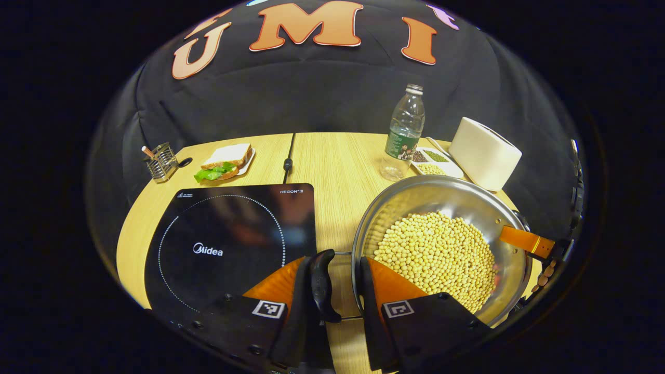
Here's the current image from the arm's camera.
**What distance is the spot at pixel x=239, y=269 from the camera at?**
The distance between the lens and the spot at pixel x=239, y=269 is 13.9 centimetres.

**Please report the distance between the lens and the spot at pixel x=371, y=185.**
Looking through the camera, the spot at pixel x=371, y=185 is about 32.6 centimetres away.

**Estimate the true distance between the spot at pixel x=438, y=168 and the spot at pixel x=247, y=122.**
The distance from the spot at pixel x=438, y=168 to the spot at pixel x=247, y=122 is 64.6 centimetres.

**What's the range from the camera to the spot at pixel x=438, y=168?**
The spot at pixel x=438, y=168 has a depth from the camera of 35.8 centimetres.

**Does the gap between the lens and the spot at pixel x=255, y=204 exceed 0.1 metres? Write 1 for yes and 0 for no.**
1

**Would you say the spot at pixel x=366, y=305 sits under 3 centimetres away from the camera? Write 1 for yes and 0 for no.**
0

